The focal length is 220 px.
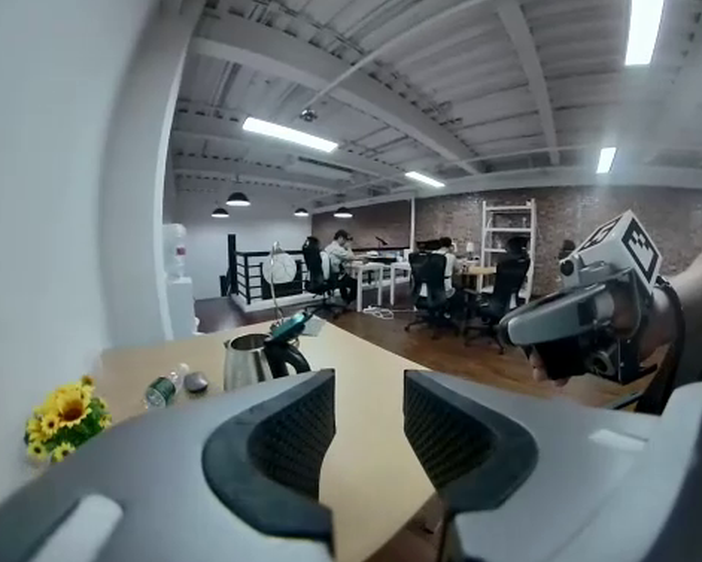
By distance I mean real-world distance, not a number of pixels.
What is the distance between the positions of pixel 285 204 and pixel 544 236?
657.1 cm

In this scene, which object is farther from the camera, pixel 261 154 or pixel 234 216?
pixel 234 216

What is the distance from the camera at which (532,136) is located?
2.579 metres

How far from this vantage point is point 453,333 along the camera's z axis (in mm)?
2734

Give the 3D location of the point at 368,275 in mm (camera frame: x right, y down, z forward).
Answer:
(428, -142, 5366)

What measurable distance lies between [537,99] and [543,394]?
284.0cm

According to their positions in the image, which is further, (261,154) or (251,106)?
(261,154)

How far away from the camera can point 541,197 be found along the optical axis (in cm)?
359.8

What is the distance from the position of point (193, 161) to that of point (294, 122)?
104.38 inches

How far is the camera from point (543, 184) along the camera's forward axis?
11.447 feet

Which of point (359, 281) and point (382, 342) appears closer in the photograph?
point (382, 342)

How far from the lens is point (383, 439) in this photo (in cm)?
43.4

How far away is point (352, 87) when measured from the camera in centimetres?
176.7

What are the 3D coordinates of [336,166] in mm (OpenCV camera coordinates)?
(-331, -2400, 4364)

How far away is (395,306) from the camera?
3.950 meters

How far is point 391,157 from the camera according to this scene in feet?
14.202

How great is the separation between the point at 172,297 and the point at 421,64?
312.4 centimetres

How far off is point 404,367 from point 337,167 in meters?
4.575

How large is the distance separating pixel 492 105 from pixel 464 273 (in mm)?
2304

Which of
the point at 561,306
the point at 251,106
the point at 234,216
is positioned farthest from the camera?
the point at 234,216

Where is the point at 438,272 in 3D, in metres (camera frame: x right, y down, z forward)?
(1.023, -0.099, 2.501)

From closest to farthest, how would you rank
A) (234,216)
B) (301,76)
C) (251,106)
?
(301,76)
(251,106)
(234,216)

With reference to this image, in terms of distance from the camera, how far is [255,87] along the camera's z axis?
1.994 meters
